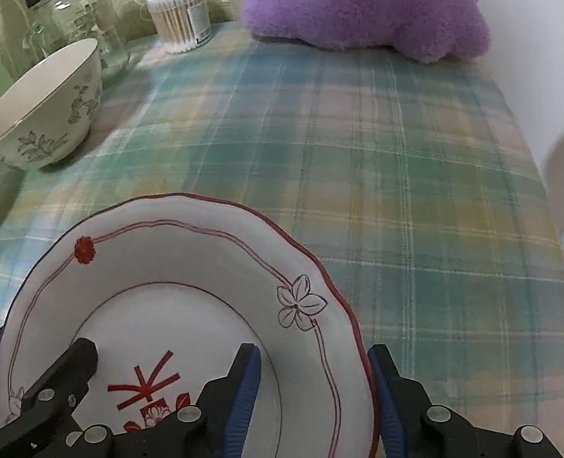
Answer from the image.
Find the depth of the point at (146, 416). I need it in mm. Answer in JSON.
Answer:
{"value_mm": 116}
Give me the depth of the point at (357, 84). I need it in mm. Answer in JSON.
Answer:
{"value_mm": 221}
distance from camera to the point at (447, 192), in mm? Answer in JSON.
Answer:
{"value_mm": 163}
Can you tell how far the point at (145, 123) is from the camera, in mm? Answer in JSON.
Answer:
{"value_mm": 221}
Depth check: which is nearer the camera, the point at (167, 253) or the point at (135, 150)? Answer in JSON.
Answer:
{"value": "point at (167, 253)"}
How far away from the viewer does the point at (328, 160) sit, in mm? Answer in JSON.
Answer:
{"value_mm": 180}
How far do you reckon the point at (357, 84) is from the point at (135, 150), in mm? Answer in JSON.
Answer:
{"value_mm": 168}
